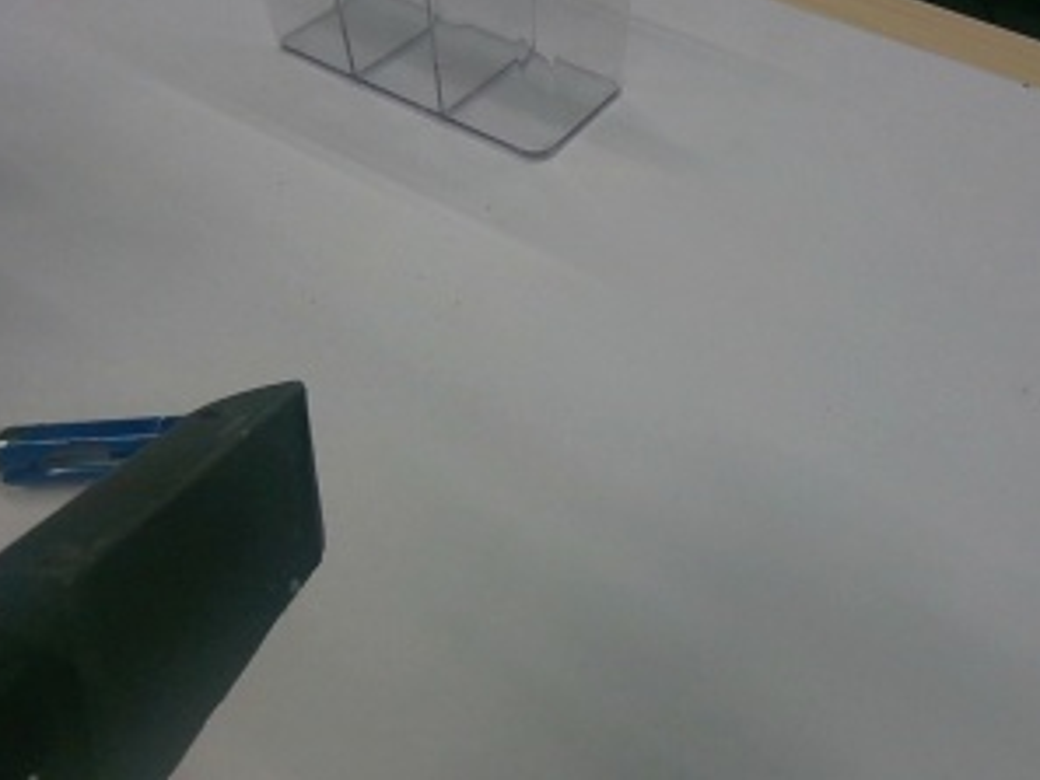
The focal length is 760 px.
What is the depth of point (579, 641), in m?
0.163
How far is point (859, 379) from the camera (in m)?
0.214
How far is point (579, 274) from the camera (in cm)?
23.1
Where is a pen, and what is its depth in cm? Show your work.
Location: (29, 456)
Edges: (23, 428), (26, 484)
Span in the image = √((26 − 23)² + (484 − 428)²) = 56 px
Actual span ≈ 1.3 cm
Distance = focal length × actual span / span in the image = 760 × 1.3 / 56 = 17.6 cm
